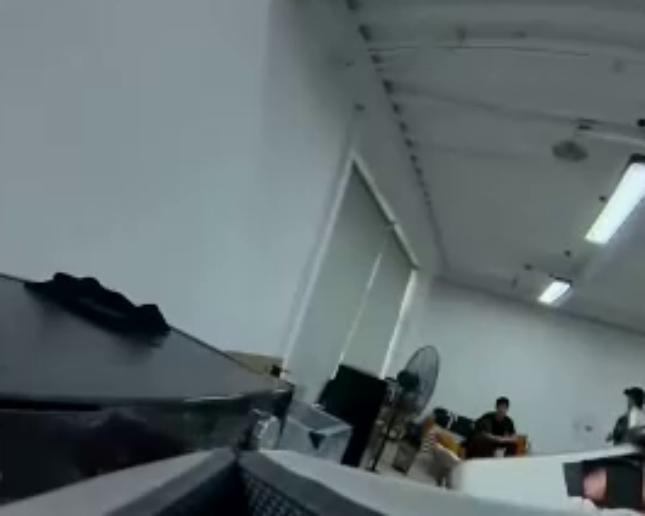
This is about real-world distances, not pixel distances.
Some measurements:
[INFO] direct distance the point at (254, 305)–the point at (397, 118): 1.86 m
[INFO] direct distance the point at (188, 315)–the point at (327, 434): 0.83 m
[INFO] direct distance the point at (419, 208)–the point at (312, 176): 2.34 m
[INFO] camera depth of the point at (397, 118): 2.78 m
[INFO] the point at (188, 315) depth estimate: 1.40 m
